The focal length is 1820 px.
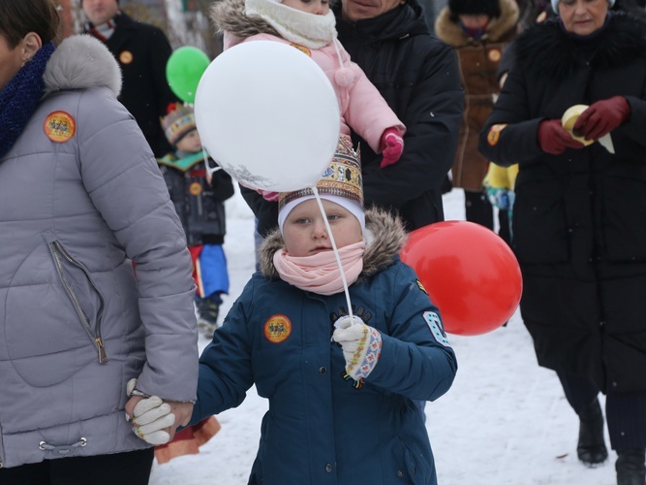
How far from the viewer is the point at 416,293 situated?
15.7 ft

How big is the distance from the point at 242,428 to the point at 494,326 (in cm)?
369

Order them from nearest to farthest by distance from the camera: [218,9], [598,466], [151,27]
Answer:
1. [218,9]
2. [598,466]
3. [151,27]

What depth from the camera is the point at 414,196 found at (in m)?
5.95

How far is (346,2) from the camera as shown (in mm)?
6222

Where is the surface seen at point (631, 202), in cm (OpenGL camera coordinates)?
(127, 17, -749)

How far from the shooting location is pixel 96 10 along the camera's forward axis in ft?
39.6

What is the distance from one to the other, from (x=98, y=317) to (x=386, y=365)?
71cm

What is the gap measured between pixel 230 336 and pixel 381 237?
19.0 inches

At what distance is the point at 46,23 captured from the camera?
4588 millimetres

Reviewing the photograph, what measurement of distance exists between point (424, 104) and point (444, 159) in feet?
0.65

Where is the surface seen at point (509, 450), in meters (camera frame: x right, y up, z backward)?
(0.89, -0.99, -8.66)

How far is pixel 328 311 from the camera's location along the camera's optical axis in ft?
15.5

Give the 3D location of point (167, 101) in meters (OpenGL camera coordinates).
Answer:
(-1.06, 0.95, -12.31)

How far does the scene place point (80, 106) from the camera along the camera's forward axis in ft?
14.5

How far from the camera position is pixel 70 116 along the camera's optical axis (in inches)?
173

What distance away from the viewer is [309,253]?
4742 mm

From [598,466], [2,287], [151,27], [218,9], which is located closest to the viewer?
[2,287]

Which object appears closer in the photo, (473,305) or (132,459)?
(132,459)

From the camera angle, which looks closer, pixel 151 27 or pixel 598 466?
pixel 598 466

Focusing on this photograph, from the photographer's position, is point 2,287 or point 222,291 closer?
point 2,287

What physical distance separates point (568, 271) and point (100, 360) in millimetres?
3693

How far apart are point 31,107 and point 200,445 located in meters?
4.31
